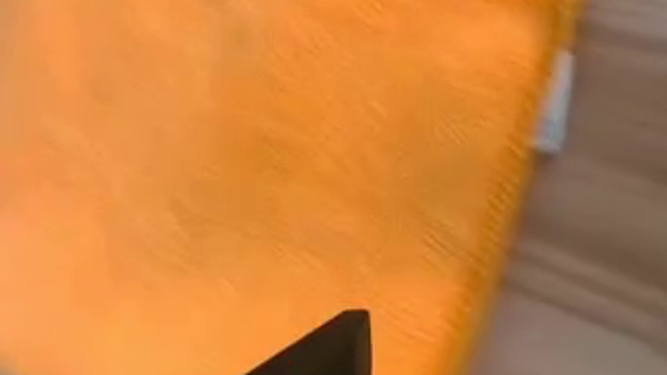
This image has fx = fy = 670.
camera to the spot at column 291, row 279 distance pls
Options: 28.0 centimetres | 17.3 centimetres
17.3 centimetres
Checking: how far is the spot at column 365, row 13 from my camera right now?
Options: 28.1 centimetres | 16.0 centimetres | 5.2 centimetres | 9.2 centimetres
16.0 centimetres
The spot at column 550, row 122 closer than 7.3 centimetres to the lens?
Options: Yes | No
No
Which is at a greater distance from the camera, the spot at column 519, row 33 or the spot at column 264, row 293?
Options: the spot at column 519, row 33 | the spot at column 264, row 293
the spot at column 264, row 293
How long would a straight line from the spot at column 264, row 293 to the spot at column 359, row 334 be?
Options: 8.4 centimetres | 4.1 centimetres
8.4 centimetres
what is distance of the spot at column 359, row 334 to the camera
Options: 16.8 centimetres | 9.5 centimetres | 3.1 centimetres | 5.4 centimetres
9.5 centimetres
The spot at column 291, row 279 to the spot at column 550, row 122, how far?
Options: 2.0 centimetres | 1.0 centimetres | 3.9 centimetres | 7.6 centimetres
7.6 centimetres
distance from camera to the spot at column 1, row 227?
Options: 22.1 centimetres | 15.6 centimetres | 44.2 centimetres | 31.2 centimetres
22.1 centimetres
